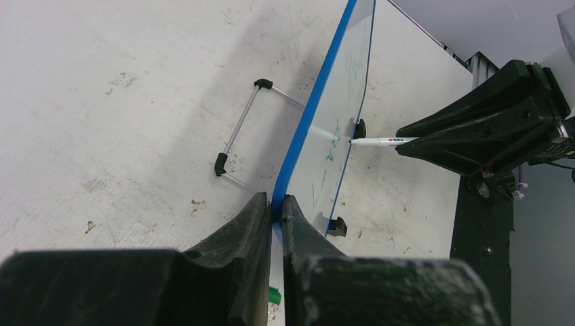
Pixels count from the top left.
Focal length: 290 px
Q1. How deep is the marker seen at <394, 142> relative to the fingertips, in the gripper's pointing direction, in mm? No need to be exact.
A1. 137

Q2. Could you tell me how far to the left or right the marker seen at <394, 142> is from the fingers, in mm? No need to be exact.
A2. right: 119

